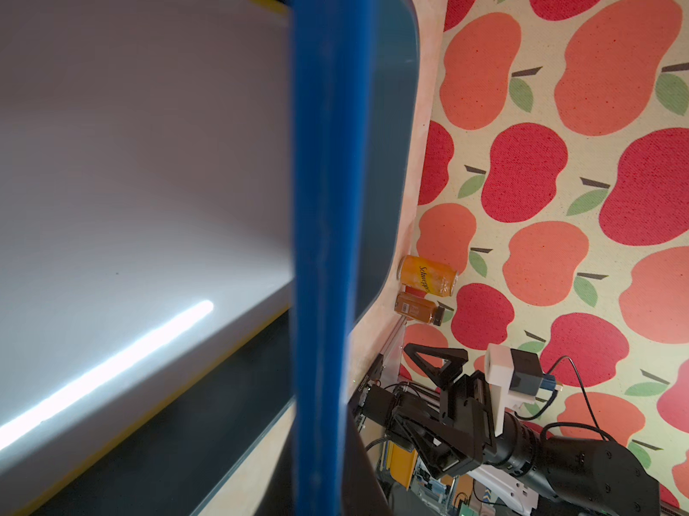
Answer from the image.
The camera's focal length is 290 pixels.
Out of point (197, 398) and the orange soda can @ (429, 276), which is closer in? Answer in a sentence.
Between point (197, 398) and the orange soda can @ (429, 276), the one more in the foreground is point (197, 398).
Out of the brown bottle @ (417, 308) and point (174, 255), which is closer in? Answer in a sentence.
Between the brown bottle @ (417, 308) and point (174, 255), the one more in the foreground is point (174, 255).
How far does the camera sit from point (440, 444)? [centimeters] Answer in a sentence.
Point (440, 444) is at a depth of 33.1 cm.
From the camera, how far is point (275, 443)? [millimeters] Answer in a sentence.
Point (275, 443) sits 341 mm from the camera.
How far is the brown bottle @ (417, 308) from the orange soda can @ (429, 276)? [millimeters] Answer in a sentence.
As the crow flies, the brown bottle @ (417, 308) to the orange soda can @ (429, 276) is 101 mm.
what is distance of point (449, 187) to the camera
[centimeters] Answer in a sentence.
In camera coordinates, point (449, 187) has a depth of 68.1 cm.
